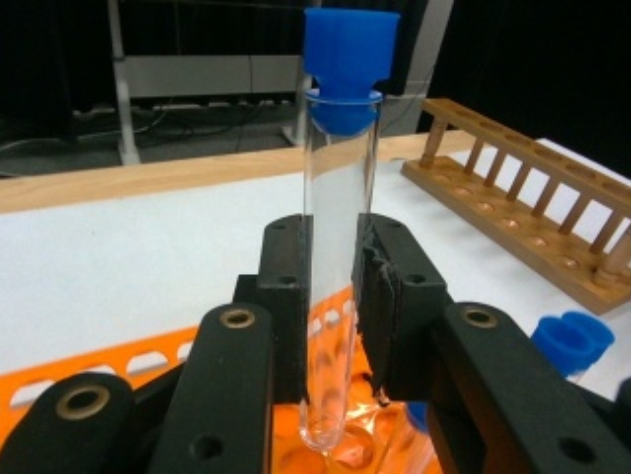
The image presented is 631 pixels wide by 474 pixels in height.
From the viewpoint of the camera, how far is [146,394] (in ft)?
0.216

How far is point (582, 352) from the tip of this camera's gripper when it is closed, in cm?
8.6

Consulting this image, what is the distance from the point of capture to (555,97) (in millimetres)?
1174

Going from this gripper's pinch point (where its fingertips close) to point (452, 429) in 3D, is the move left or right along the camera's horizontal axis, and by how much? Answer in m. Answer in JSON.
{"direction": "right", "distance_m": 0.020}

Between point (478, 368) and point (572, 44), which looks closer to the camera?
point (478, 368)

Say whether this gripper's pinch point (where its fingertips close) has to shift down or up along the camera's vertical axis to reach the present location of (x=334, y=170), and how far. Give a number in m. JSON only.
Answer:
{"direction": "up", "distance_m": 0.019}

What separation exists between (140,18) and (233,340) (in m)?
2.005

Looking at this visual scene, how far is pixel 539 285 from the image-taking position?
0.363 m

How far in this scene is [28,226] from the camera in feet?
1.069

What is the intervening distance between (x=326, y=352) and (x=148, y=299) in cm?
22.8

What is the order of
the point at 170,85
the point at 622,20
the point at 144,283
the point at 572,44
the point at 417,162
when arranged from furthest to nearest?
the point at 170,85 > the point at 572,44 > the point at 622,20 > the point at 417,162 > the point at 144,283

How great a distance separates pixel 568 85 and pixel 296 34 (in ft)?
4.731

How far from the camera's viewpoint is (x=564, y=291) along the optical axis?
36.0 centimetres

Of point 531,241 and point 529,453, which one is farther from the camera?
point 531,241

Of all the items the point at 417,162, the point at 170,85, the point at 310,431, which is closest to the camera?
the point at 310,431

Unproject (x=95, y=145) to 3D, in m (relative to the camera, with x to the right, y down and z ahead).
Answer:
(-0.936, -0.390, 1.767)

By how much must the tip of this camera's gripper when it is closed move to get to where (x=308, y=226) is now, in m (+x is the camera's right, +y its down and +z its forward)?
(-0.005, -0.010, -0.034)

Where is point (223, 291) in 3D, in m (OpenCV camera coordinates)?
(-0.066, 0.039, 0.302)

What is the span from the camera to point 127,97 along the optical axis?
60.48 inches

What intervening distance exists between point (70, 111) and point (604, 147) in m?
1.606

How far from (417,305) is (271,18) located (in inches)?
88.64

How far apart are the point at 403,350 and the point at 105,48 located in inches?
86.92

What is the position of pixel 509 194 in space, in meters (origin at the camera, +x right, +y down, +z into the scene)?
(0.196, -0.043, 0.444)

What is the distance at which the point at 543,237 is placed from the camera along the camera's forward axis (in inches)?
15.58

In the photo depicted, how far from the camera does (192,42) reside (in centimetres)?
186.5

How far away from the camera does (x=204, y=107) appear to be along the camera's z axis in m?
2.215
